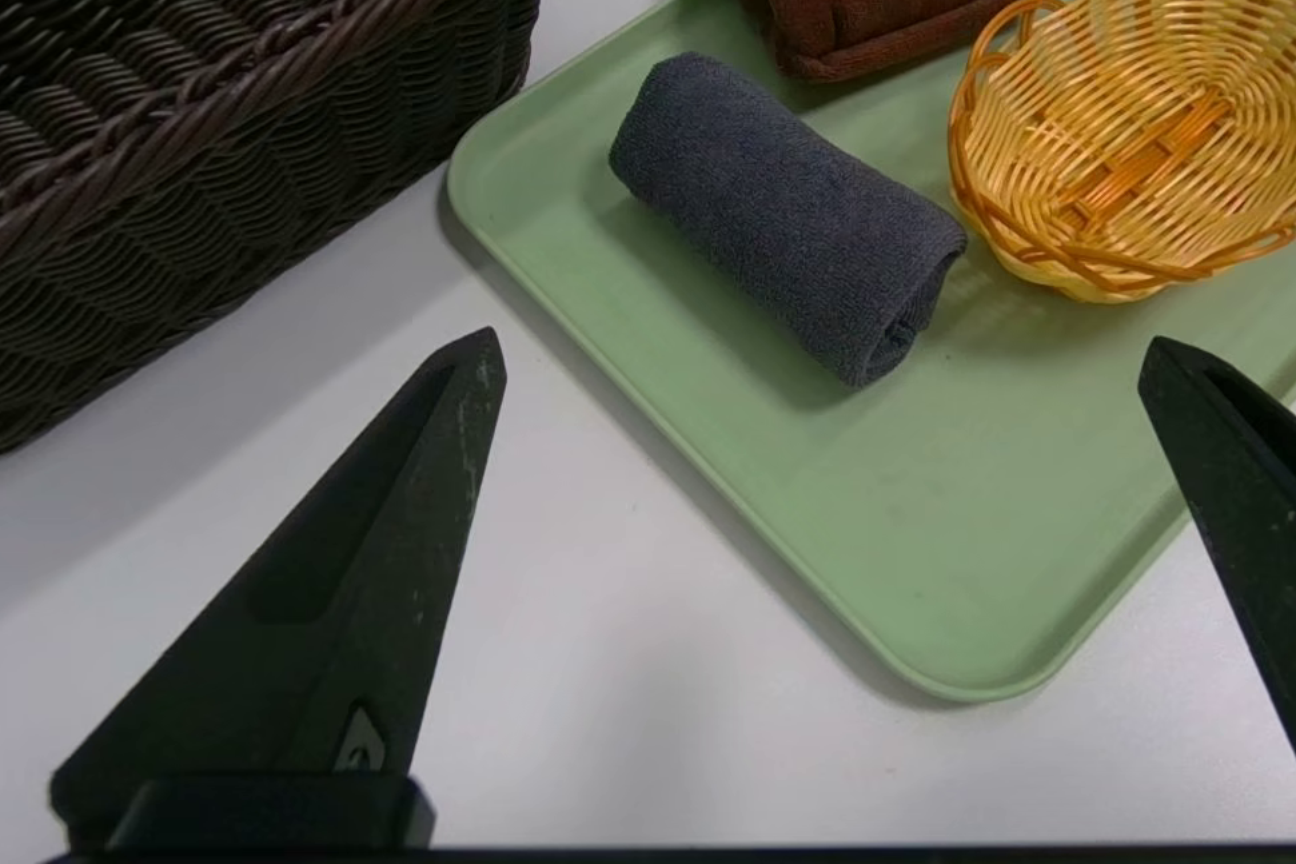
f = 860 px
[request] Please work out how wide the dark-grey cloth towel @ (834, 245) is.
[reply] 0.051 meters
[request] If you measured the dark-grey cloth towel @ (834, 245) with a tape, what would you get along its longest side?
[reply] 0.119 meters
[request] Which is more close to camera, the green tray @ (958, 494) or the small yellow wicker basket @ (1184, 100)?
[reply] The green tray
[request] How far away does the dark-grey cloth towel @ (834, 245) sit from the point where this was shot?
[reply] 0.248 meters
